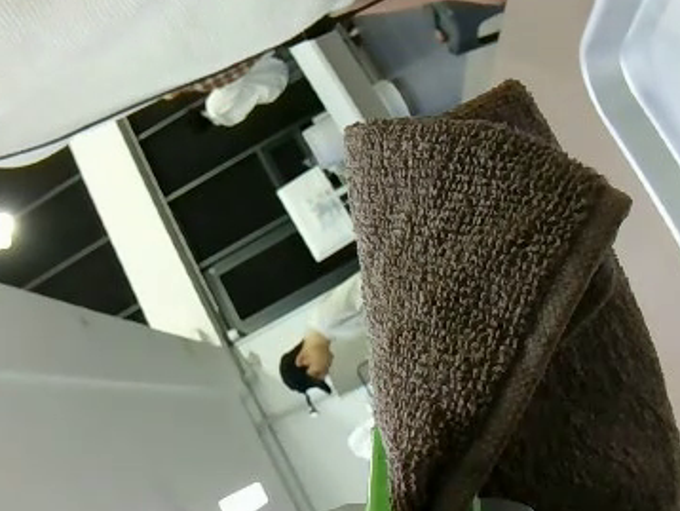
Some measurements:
**Looking at this photo, what's the depth of the cloth at column 504, row 304 (m)? Number only.**
0.12

**Work out how far pixel column 97, row 285 is from the camera's viewpoint. Measure in m. Number only.**
5.58

**Depth to pixel column 124, row 411, please. Measure in m. Number only.**
3.71

**delta depth pixel column 61, row 225 vs pixel column 498, row 209 (m)? Number only.**
5.52

**Does pixel column 118, row 6 appear deeper in the image than pixel column 40, row 329? Yes or no?**
No.

**what depth is pixel column 147, row 249 at
Measure in m. Number only.**
5.68

